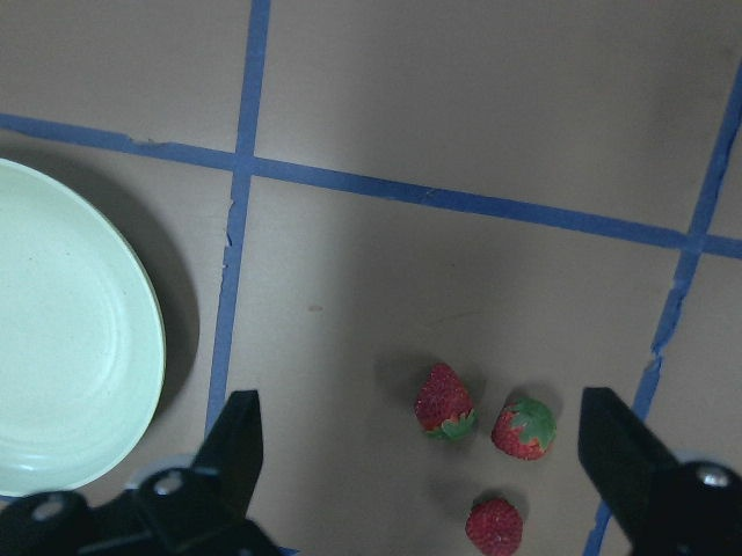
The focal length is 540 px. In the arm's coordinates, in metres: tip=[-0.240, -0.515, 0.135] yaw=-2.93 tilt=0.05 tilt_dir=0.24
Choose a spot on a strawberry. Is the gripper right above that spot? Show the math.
Strawberry: pixel (444, 408)
Going straight down, the gripper lands at: (421, 294)
Gap right in the picture ≈ 0.012 m
Gap up in the picture ≈ -0.054 m
Picture right, in the arm's axes = (cos(yaw), sin(yaw)) = (cos(-2.93), sin(-2.93)) = (-0.978, -0.210)
Picture up, in the arm's axes = (-sin(yaw), cos(yaw)) = (0.210, -0.978)
Move = gap right × picture right + gap up × picture up = 0.012 × (-0.978, -0.210) + (-0.054) × (0.210, -0.978) = (-0.023, 0.050) m
New position = tip + move = (-0.240, -0.515) + (-0.023, 0.050) = (-0.263, -0.465) m
Distance to move = √((-0.023)² + 0.050²) = 0.055 m
Lined up (within 0.02 m)? 0.055 ≥ 0.02, so no
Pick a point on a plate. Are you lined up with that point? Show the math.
Plate: pixel (81, 319)
Going straight down, the gripper lands at: (421, 294)
Gap right in the picture ≈ -0.190 m
Gap up in the picture ≈ -0.013 m
Picture right, in the arm's axes = (cos(yaw), sin(yaw)) = (cos(-2.93), sin(-2.93)) = (-0.978, -0.210)
Picture up, in the arm's axes = (-sin(yaw), cos(yaw)) = (0.210, -0.978)
Move = gap right × picture right + gap up × picture up = -0.190 × (-0.978, -0.210) + (-0.013) × (0.210, -0.978) = (0.183, 0.053) m
New position = tip + move = (-0.240, -0.515) + (0.183, 0.053) = (-0.057, -0.462) m
Distance to move = √(0.183² + 0.053²) = 0.191 m
Lined up (within 0.02 m)? 0.191 ≥ 0.02, so no
